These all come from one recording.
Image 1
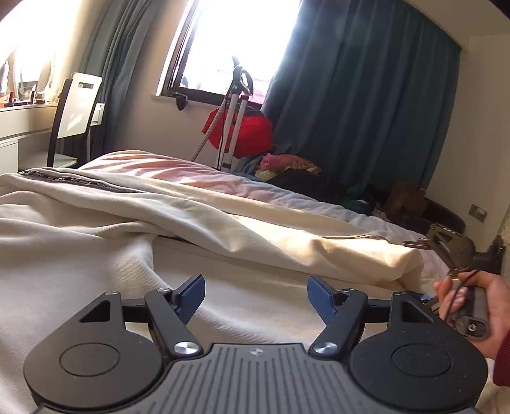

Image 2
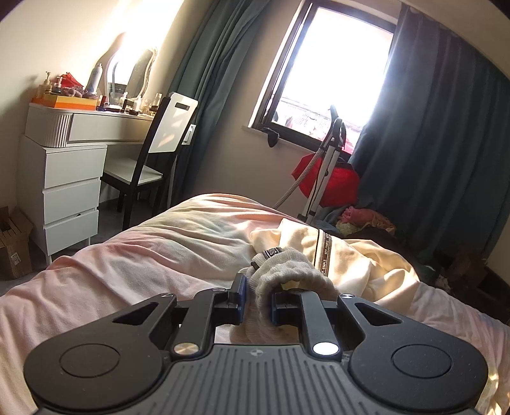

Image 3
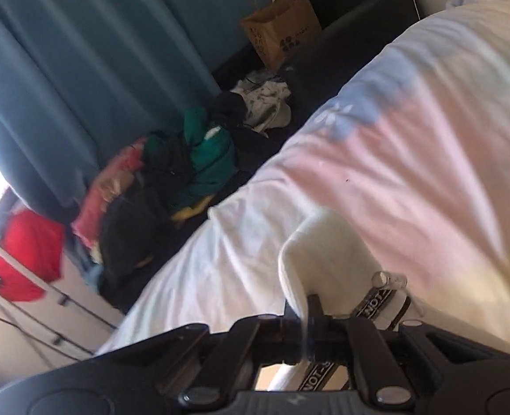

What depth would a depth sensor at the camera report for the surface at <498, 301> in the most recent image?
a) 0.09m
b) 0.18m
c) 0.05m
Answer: b
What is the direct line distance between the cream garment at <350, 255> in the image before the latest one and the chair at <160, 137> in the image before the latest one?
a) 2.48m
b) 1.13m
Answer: b
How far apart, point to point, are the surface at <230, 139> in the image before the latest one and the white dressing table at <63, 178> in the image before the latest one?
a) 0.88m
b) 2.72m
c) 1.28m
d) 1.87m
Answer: c
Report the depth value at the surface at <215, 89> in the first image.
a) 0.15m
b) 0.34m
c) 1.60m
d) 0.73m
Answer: c
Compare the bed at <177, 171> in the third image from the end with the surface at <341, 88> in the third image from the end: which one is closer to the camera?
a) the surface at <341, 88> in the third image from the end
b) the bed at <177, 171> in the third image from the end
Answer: b
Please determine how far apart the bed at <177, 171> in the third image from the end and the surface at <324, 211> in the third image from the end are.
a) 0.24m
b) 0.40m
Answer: b
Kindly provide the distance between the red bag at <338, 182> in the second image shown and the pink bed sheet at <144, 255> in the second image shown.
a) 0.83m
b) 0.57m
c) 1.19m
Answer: c
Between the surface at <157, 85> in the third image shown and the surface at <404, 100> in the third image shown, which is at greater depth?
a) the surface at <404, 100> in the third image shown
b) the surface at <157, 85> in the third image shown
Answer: b
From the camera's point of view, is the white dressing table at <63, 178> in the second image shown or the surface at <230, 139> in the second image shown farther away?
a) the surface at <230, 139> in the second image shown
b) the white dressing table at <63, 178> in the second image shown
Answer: a
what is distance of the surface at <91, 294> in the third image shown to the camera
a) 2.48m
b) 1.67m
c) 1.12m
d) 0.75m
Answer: c
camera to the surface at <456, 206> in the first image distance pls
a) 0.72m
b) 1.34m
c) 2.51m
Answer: b
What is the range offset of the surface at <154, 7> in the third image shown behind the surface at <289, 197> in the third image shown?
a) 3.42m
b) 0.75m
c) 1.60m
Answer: b
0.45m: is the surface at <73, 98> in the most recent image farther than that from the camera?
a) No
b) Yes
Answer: b
